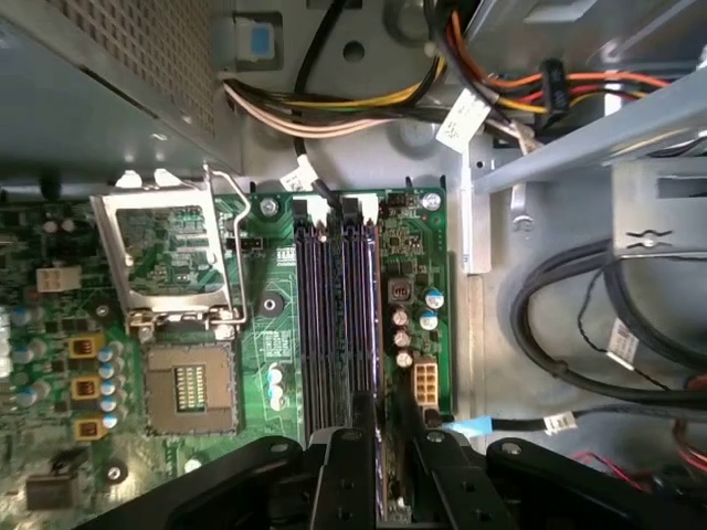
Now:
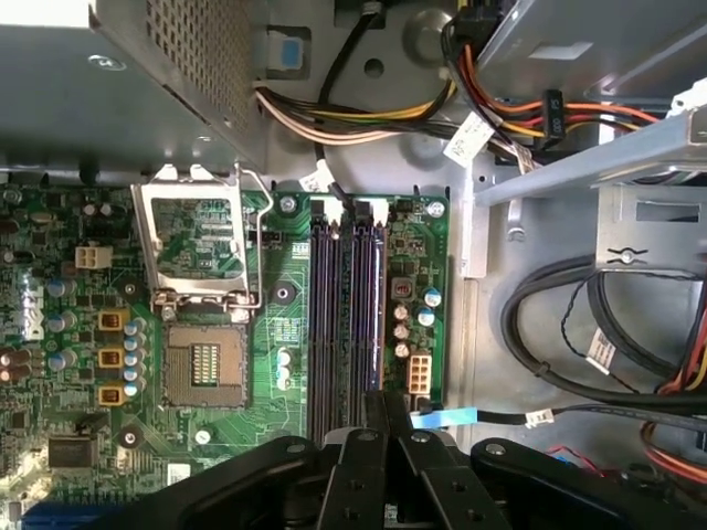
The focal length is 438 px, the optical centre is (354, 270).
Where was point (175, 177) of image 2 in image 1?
[139, 184]
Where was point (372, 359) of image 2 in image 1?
[372, 370]
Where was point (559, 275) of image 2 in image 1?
[572, 264]
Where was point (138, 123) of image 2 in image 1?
[74, 122]
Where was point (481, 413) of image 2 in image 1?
[495, 421]
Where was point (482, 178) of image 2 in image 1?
[479, 164]
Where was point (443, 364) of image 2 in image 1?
[451, 371]
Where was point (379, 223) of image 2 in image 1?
[369, 221]
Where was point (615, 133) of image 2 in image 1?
[622, 102]
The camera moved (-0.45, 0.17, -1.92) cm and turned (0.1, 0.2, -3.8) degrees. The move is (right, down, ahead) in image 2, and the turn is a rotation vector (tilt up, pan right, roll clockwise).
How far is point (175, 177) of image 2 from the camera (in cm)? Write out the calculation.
In image 1: (139, 184)
Lens distortion: small
With the camera's turn undone = (139, 184) rotated by (-0.1, -0.2, 3.8) degrees = (143, 171)
Disparity in x = 143 - 175 = -32 px
Pixels from centre = 143 - 354 = -211 px
Depth = (focal length * move right - pixels from centre * move ahead) / disparity = (438 * (-0.45) - (-211) * (-1.92)) / (-32) = (-197.1 - 405.12) / (-32) = -602.22 / (-32) = 18.8 cm
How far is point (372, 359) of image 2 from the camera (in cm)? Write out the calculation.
In image 1: (372, 370)
Lens distortion: small
With the camera's turn undone = (372, 370) rotated by (-0.1, -0.2, 3.8) degrees = (364, 372)
Disparity in y = 372 - 359 = 13 px
Pixels from centre = 372 - 270 = 102 px
Depth = (focal length * move down - pixels from centre * move ahead) / disparity = (438 * 0.17 - 102 * (-1.92)) / 13 = (74.46 - (-195.84)) / 13 = 270.3 / 13 = 20.8 cm
